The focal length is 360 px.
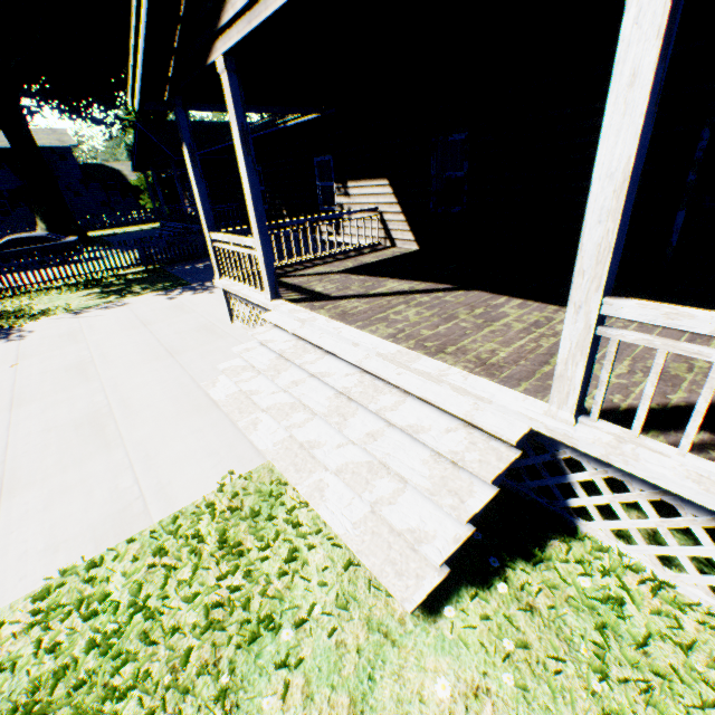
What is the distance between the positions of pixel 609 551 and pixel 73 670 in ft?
13.3

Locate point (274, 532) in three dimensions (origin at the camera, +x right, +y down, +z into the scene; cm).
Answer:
(-78, 164, 336)

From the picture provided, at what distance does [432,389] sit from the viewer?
3.54 meters

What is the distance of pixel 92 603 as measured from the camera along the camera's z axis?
2904 mm

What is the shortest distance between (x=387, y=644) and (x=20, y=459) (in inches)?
200

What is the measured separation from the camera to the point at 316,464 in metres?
3.87

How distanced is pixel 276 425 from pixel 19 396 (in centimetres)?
508

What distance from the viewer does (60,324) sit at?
31.5 feet

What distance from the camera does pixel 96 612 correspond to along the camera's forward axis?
9.21 feet

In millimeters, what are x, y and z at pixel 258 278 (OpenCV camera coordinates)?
(-1829, -1457, 6613)

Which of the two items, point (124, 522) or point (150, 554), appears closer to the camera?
point (150, 554)

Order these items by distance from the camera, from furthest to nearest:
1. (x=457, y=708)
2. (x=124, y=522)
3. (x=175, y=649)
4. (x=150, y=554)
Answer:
(x=124, y=522), (x=150, y=554), (x=175, y=649), (x=457, y=708)

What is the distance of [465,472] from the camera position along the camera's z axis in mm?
3078

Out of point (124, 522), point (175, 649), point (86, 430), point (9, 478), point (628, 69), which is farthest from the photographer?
point (86, 430)

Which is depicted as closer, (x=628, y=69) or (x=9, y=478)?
(x=628, y=69)

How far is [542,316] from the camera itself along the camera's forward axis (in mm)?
4918

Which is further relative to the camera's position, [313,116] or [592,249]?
[313,116]

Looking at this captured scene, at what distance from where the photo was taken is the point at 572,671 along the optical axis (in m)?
2.28

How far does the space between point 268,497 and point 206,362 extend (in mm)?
3854

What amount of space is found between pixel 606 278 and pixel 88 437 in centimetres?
614

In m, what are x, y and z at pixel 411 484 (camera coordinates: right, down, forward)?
(0.46, 1.08, 3.04)

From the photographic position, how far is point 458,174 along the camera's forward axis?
818cm

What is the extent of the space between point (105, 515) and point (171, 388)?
2603 mm
